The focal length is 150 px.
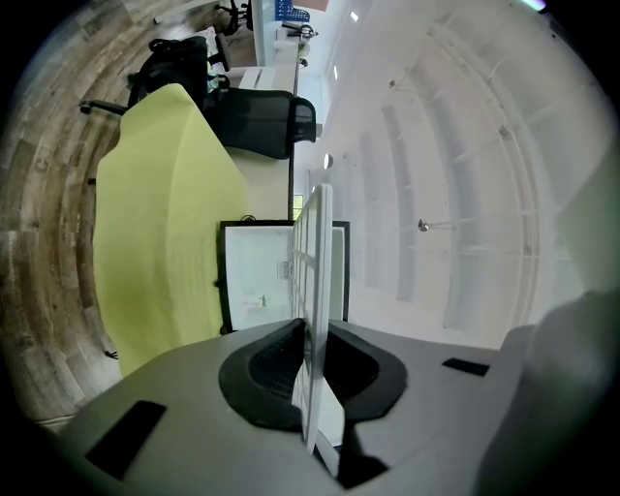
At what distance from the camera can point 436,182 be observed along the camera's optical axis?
2009 mm

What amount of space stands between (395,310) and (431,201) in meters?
2.300

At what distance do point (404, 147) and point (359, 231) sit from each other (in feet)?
7.377

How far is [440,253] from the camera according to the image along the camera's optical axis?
195.8cm

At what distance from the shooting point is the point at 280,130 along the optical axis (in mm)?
720

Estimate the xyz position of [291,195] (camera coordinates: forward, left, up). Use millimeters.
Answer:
(881, 125, 323)

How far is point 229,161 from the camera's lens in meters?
0.534

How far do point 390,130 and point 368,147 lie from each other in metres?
0.760

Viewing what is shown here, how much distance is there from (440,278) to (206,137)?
10.072 feet

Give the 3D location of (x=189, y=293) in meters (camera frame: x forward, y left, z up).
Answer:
(0.307, 0.317, -0.121)

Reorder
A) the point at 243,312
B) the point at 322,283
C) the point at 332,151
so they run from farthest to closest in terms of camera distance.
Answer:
the point at 332,151 → the point at 243,312 → the point at 322,283

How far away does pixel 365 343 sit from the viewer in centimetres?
6.7

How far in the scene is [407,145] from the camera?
98.70 inches

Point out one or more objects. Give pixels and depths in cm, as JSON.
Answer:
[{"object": "shelf", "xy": [317, 282], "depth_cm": 8.9}]

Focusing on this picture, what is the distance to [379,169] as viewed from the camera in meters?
3.087

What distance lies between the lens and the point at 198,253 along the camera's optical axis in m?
0.359

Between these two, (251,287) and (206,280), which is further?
(251,287)

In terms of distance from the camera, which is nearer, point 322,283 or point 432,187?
point 322,283
